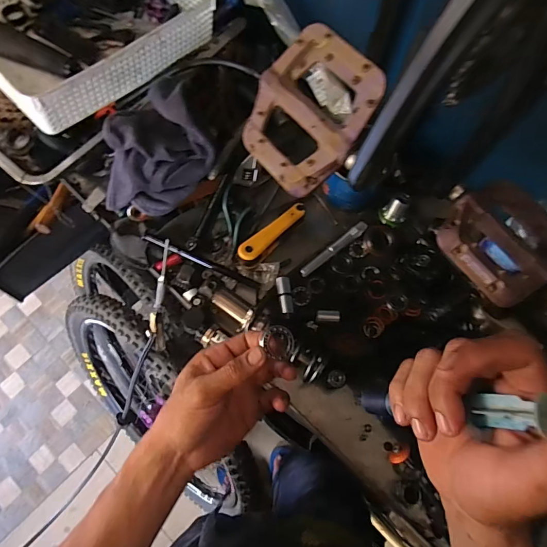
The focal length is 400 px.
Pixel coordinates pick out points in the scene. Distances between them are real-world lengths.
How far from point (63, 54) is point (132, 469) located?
1.830ft

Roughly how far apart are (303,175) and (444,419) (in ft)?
0.638

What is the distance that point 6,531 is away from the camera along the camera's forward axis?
1201 mm

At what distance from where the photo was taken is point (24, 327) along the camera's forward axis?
1.410 metres

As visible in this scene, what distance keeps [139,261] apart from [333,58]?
1.305ft

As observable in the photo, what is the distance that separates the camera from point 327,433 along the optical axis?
1.765 ft

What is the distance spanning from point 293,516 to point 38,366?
1.188 metres

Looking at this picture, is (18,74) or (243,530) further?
(18,74)

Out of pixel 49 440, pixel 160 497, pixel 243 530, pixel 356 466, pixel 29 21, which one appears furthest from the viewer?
pixel 49 440

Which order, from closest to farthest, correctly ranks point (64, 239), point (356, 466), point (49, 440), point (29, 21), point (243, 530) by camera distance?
point (243, 530) → point (356, 466) → point (29, 21) → point (64, 239) → point (49, 440)

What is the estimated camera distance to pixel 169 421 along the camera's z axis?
13.40 inches

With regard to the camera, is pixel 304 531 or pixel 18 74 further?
pixel 18 74

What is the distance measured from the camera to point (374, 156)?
0.864ft

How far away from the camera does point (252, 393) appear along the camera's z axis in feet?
1.248

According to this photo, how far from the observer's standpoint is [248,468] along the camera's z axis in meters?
0.788

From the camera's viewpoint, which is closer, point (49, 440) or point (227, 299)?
point (227, 299)

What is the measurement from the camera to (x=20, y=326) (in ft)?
4.631

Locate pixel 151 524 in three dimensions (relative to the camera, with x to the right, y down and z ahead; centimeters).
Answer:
(-10.6, 21.7, 34.3)

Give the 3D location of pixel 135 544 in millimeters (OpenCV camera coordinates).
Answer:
(-117, 229, 336)

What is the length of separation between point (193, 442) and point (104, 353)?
1.046m

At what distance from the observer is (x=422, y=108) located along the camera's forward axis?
0.816 ft

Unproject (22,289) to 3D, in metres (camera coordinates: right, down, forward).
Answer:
(-0.523, 0.033, 0.825)

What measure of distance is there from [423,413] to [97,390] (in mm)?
1224
